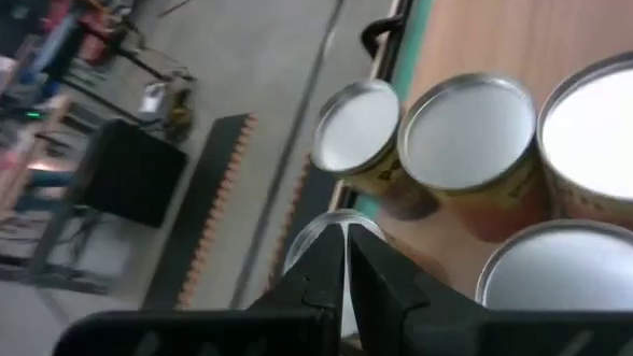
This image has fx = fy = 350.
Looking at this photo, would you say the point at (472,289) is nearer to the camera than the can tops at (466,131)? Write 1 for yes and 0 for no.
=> 0
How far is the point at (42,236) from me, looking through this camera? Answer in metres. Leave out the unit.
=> 2.229
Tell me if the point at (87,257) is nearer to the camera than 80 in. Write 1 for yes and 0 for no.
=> 0
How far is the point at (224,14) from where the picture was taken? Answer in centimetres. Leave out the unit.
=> 333.1
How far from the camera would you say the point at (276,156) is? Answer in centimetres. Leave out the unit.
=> 201.4
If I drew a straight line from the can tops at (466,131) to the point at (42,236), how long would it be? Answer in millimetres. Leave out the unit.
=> 2800
